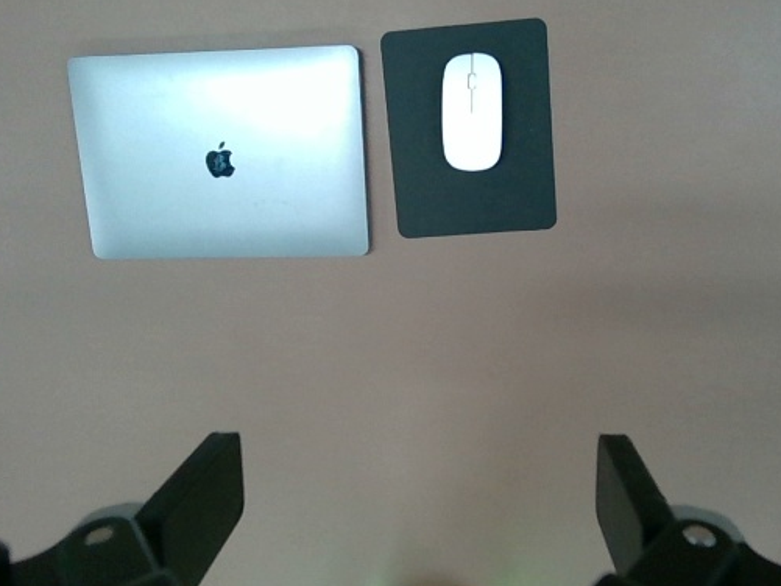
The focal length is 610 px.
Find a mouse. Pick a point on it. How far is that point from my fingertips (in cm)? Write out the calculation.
Where the fingertips would meet: at (419, 465), depth ≈ 16.4 cm
Mouse: at (471, 81), depth ≈ 58.9 cm
Forward = object depth - fingertip depth = 58.9 - 16.4 = 42.5 cm
Right of the fingertips ≈ 2.4 cm
Down from the fingertips ≈ -21.4 cm
Distance = sqrt(forward^2 + right^2 + down^2) = sqrt(42.5^2 + 2.4^2 + (-21.4)^2) = 47.6 cm
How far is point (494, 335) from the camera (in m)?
0.648
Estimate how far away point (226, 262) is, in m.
0.649
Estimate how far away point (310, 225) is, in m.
0.633
